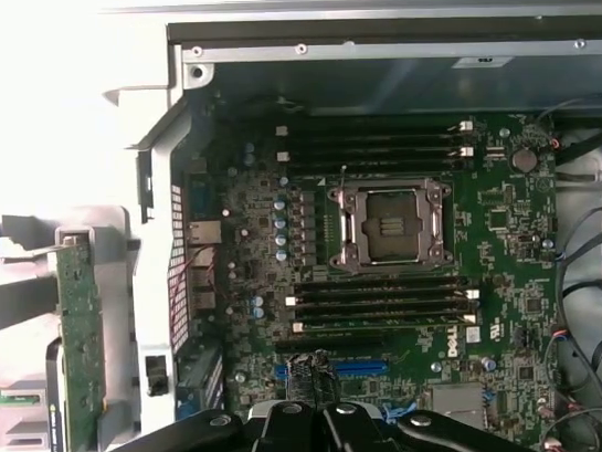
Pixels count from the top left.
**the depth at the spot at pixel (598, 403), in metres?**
0.365 metres, roughly.

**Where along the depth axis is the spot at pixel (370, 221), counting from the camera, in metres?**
About 0.359 metres from the camera.

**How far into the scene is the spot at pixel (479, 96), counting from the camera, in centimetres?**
32.5 centimetres.

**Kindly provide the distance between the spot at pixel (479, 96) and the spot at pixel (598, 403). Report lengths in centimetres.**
About 27.7 centimetres, straight-line.

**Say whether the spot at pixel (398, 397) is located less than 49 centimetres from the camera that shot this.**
Yes.

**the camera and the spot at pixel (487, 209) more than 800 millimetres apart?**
No.

